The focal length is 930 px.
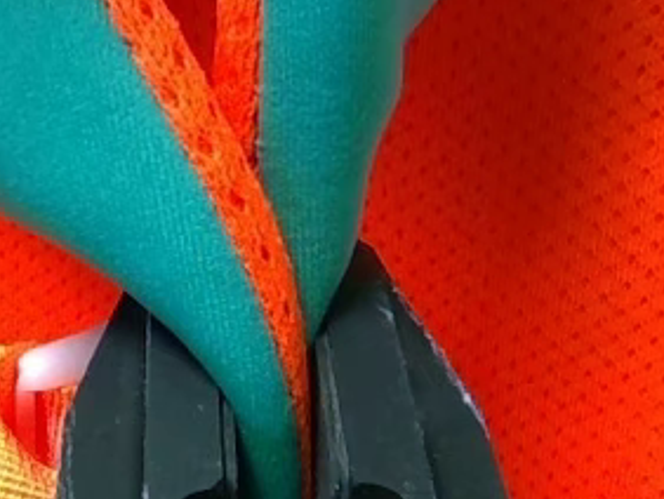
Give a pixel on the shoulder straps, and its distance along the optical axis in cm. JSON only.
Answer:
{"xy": [257, 267], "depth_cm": 8.9}

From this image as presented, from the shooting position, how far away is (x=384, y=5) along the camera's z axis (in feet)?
0.298

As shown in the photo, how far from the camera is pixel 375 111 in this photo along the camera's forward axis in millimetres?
96

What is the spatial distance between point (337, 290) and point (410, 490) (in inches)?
1.13

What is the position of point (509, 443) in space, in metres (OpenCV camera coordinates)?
(0.028, 0.031, 0.155)

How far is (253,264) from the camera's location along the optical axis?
3.49 inches

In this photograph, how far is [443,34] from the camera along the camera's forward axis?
0.461ft

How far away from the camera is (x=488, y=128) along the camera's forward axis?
0.491 ft

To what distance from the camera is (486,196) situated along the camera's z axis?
15.5 centimetres

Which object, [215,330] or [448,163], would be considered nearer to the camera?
[215,330]

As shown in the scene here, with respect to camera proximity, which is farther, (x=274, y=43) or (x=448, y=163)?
(x=448, y=163)

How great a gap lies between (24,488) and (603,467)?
0.093m

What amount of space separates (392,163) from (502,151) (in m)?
0.017

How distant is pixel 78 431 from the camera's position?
0.273ft

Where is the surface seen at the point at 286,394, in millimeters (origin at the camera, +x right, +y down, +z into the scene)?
(-5, 14, 93)

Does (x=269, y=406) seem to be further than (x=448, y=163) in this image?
No

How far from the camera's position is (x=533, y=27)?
0.139 m

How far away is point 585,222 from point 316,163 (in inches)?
2.96
